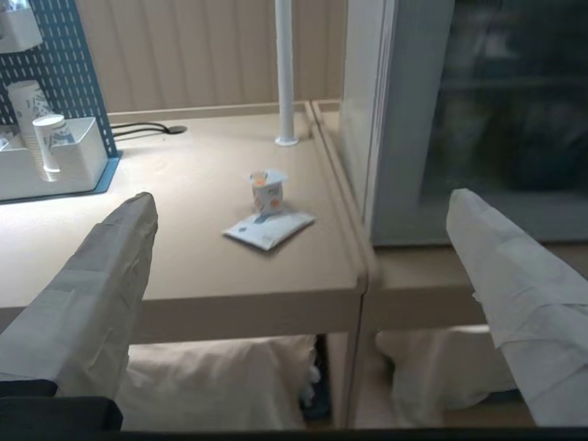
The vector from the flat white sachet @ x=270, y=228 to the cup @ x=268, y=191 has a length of 6.2cm.
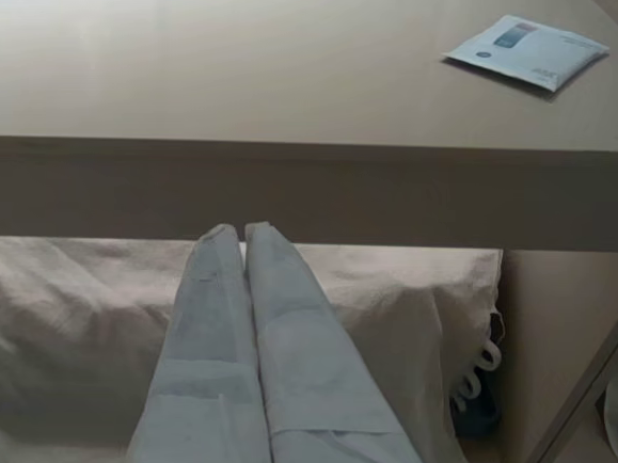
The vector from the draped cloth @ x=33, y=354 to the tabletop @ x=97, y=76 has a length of 39.6cm.
